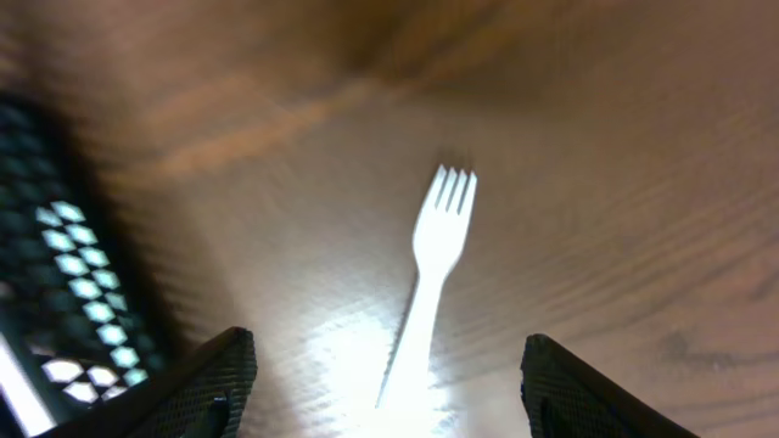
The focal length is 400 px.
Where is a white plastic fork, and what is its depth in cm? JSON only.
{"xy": [447, 206], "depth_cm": 21.0}
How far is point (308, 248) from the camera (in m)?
0.216
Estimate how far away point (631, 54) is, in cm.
19.7
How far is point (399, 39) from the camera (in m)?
0.197
